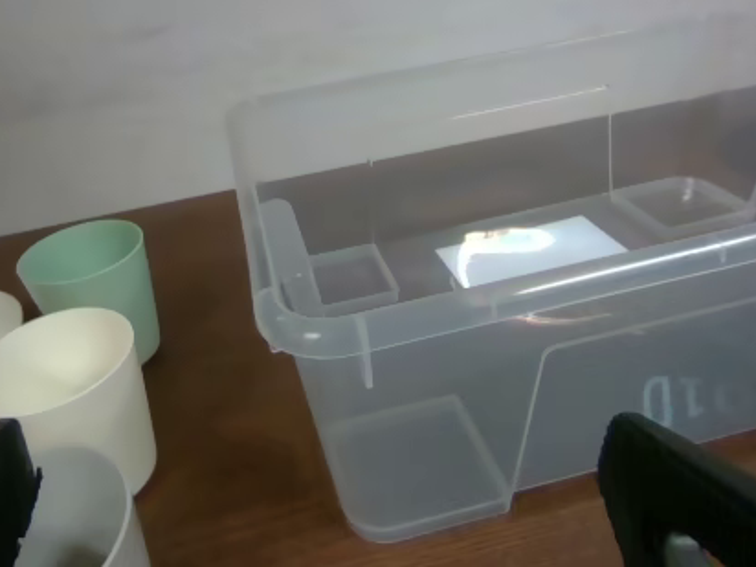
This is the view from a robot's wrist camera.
(1) Should the camera pan left to bring the container at <551, 230> to the centre of the shot?
A. yes
B. no
Solution: B. no
(2) The container at <551, 230> would end up on which side, right or left, if the picture were turned through 360°?
A. right
B. left
Solution: A. right
